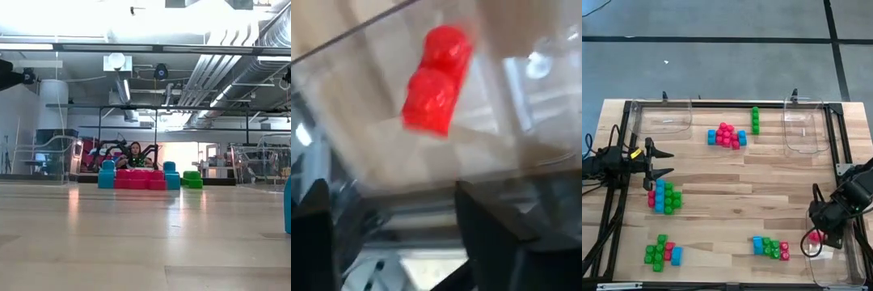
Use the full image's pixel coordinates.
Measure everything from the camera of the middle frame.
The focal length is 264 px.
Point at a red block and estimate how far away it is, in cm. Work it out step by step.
Position in the image: (436, 79)
Edge pixels: (421, 131), (453, 26)
Apparent size = √((453 - 421)² + (131 - 26)²) = 110 px
Physical size ≈ 7.4 cm
Depth = focal length × physical size / apparent size = 264 × 7.4 / 110 = 17.8 cm
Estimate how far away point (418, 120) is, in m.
0.174
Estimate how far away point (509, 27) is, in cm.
18.0
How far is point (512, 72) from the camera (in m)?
0.195
